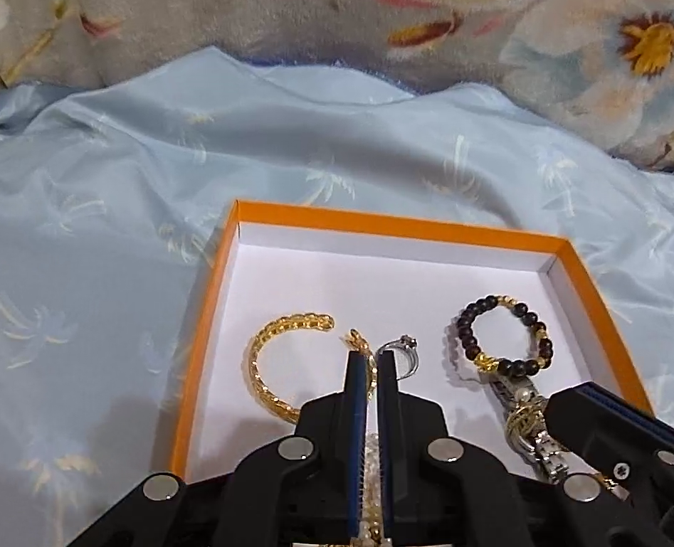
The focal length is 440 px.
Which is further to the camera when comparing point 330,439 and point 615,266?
point 615,266

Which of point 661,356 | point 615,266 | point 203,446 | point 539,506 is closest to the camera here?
point 539,506

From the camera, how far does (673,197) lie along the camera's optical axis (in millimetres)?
326

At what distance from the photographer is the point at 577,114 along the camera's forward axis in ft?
1.08

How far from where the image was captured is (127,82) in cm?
27.5

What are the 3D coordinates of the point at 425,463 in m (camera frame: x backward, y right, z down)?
(-0.076, 0.016, 0.036)

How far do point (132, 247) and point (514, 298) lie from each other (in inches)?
8.89

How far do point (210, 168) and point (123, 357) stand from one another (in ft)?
0.45

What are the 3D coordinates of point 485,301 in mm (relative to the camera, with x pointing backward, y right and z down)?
(-232, 81, 16)

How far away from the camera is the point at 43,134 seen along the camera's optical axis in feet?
0.92

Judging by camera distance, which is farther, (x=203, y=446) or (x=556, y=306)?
(x=556, y=306)

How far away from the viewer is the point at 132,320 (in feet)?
0.65

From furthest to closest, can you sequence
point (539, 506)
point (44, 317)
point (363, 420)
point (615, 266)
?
point (615, 266)
point (44, 317)
point (363, 420)
point (539, 506)

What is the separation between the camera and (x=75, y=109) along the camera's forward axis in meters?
0.28

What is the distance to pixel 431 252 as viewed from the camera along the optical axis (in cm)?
25.1

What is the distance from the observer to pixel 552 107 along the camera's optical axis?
32.9cm

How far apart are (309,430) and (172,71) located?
0.28 m

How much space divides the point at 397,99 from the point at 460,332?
172 millimetres

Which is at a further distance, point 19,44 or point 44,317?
point 19,44

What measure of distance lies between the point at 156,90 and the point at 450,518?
0.30 metres

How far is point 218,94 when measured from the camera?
0.887 feet

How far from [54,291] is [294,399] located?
13.7 cm

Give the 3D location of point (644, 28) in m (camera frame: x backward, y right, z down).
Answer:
(-0.246, 0.245, -0.196)
